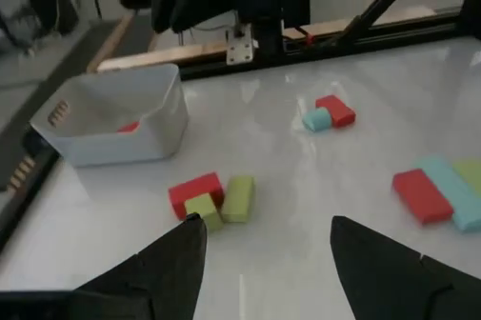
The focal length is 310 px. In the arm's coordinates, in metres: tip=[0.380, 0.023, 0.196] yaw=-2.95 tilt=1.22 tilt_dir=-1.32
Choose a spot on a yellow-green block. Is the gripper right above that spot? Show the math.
Yellow-green block: at (474, 172)
Spot straight below the gripper: below the picture
Error right in the picture ≈ 0.214 m
Error up in the picture ≈ 0.178 m
Picture right, in the arm's axes = (cos(yaw), sin(yaw)) = (cos(-2.95), sin(-2.95)) = (-0.982, -0.190)
Picture up, in the arm's axes = (-sin(yaw), cos(yaw)) = (0.190, -0.982)
Move = error right · picture right + error up · picture up = 0.214 · (-0.982, -0.190) + 0.178 · (0.190, -0.982) = (-0.176, -0.215) m
Target = tip + move = (0.380, 0.023) + (-0.176, -0.215) = (0.204, -0.192) m
Distance to move = √((-0.176)² + (-0.215)²) = 0.278 m
Lined up (within 0.02 m)? 0.278 ≥ 0.02, so no
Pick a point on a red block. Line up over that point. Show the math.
Red block: at (426, 203)
Spot straight below the gripper: below the picture
Error right in the picture ≈ 0.152 m
Error up in the picture ≈ 0.148 m
Picture right, in the arm's axes = (cos(yaw), sin(yaw)) = (cos(-2.95), sin(-2.95)) = (-0.982, -0.190)
Picture up, in the arm's axes = (-sin(yaw), cos(yaw)) = (0.190, -0.982)
Move = error right · picture right + error up · picture up = 0.152 · (-0.982, -0.190) + 0.148 · (0.190, -0.982) = (-0.121, -0.174) m
Target = tip + move = (0.380, 0.023) + (-0.121, -0.174) = (0.259, -0.151) m
Distance to move = √((-0.121)² + (-0.174)²) = 0.212 m
Lined up before the move (within 0.02 m)? 0.212 ≥ 0.02, so no
